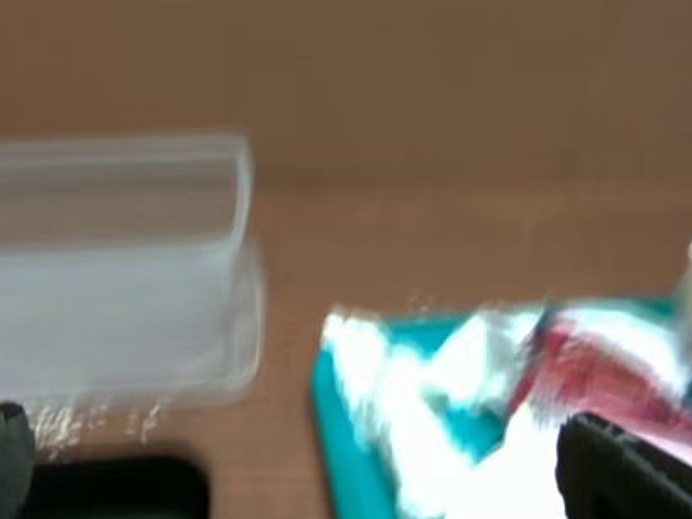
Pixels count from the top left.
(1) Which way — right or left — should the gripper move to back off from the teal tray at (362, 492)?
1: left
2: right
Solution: 1
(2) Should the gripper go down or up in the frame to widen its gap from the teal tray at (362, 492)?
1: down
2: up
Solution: 2
